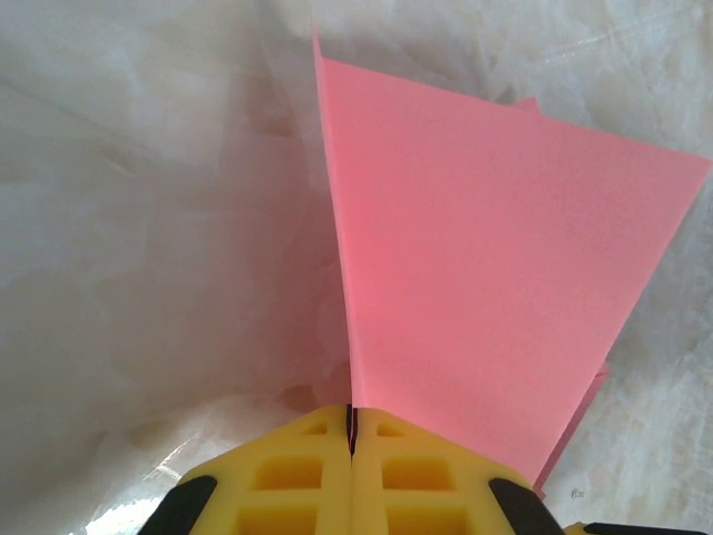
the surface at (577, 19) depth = 18.3 cm
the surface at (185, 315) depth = 9.8 cm
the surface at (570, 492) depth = 21.2 cm
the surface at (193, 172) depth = 9.6 cm
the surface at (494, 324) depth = 15.6 cm
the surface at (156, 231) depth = 9.3 cm
